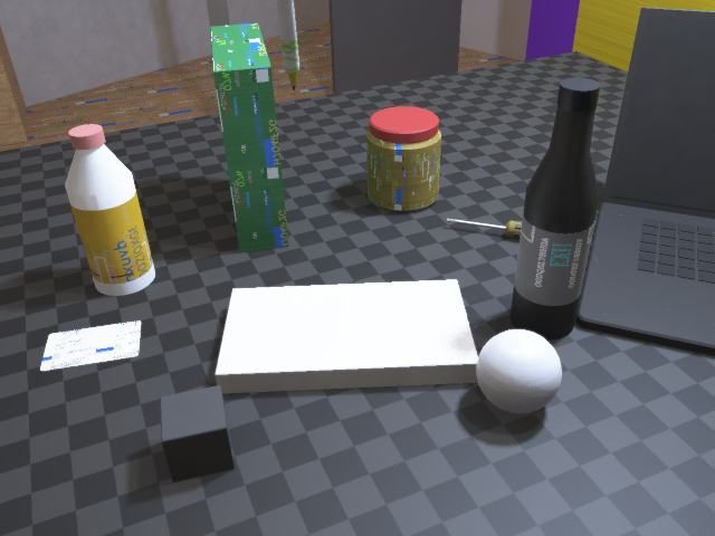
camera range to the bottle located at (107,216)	646mm
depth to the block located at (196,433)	479mm
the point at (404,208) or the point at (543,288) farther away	the point at (404,208)
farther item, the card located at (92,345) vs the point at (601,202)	the point at (601,202)
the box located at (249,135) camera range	685mm
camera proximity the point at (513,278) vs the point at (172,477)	the point at (172,477)
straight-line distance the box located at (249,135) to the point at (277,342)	224mm
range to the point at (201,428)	483mm
